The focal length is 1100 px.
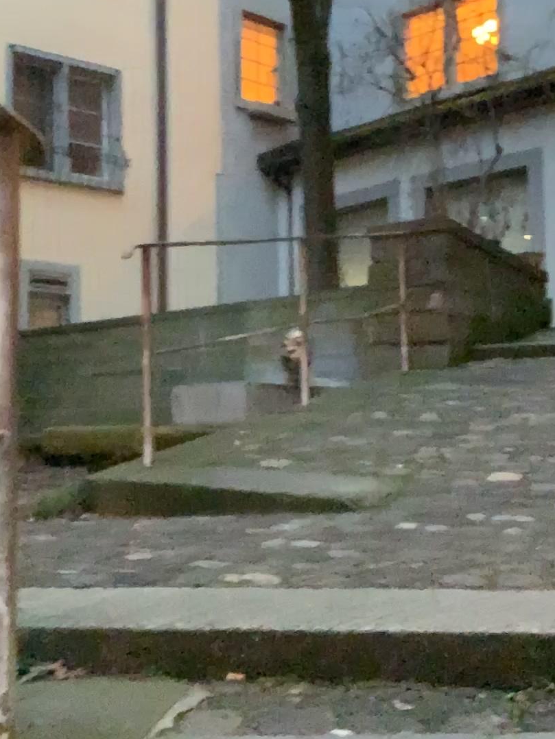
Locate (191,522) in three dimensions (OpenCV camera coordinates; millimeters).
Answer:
(-242, 425, 3054)

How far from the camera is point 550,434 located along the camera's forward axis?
3916 mm

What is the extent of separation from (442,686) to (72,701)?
0.62 m

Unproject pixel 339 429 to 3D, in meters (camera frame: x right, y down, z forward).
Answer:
(0.24, 0.23, 4.32)

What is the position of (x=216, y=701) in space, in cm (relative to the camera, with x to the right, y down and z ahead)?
(-10, 53, 176)

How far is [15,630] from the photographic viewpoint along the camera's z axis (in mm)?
1991

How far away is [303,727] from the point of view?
163 cm

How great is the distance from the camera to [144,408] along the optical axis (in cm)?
383

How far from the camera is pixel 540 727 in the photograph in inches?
65.0

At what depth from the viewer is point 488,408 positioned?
176 inches

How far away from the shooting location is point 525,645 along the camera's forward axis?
1978 mm

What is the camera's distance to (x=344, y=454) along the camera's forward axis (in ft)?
12.5

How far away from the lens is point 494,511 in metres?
2.92
